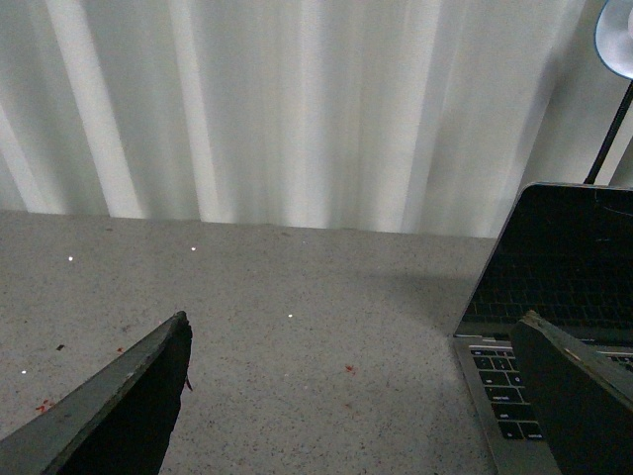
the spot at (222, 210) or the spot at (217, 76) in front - the spot at (217, 76)
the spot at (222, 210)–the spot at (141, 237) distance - 0.128 m
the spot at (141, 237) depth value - 0.605 m
